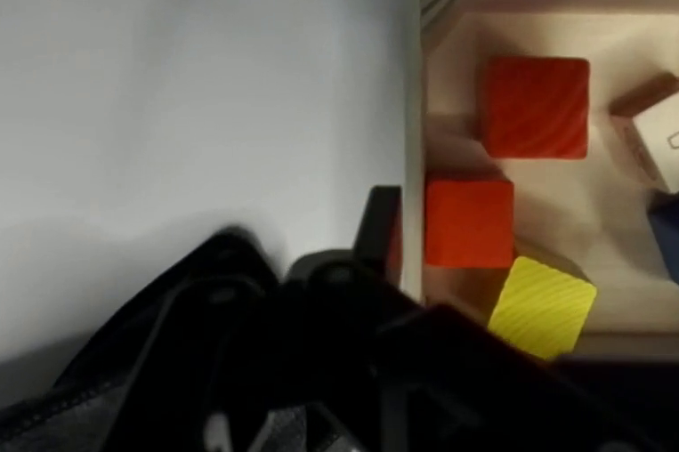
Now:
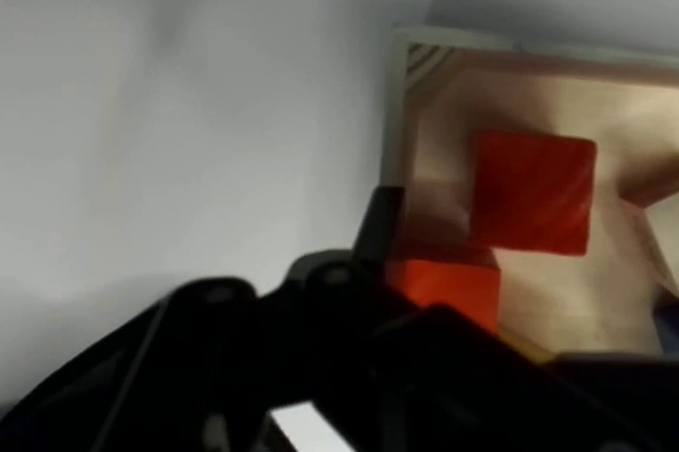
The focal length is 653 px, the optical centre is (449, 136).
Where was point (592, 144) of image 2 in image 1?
[585, 62]
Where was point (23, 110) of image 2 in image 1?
[74, 72]
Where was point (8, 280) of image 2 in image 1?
[76, 224]
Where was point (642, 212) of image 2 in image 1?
[631, 122]
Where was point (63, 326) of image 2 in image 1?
[129, 260]
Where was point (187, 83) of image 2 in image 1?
[218, 37]
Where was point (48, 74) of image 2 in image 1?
[92, 37]
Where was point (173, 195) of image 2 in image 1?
[214, 138]
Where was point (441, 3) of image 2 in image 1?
out of view
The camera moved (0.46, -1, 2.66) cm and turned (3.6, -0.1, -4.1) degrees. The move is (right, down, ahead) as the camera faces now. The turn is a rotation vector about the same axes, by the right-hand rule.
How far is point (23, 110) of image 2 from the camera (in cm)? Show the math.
In image 1: (74, 72)
Lens distortion: small
Without the rotation = (74, 72) rotated by (-3.6, 0.1, 4.1) degrees = (82, 87)
Parallax in x = 82 - 23 = 59 px
Pixels from centre = 82 - 449 = -367 px
Depth = (focal length * move right - pixels from centre * move ahead) / parallax = (653 * 0.46 - (-367) * 2.66) / 59 = (300.38 - (-976.22)) / 59 = 1276.6 / 59 = 21.6 cm
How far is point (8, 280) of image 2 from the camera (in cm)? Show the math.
In image 1: (76, 224)
Lens distortion: small
Without the rotation = (76, 224) rotated by (-3.6, 0.1, 4.1) degrees = (67, 239)
Parallax in x = 67 - 8 = 59 px
Pixels from centre = 67 - 449 = -382 px
Depth = (focal length * move right - pixels from centre * move ahead) / parallax = (653 * 0.46 - (-382) * 2.66) / 59 = (300.38 - (-1016.12)) / 59 = 1316.5 / 59 = 22.3 cm
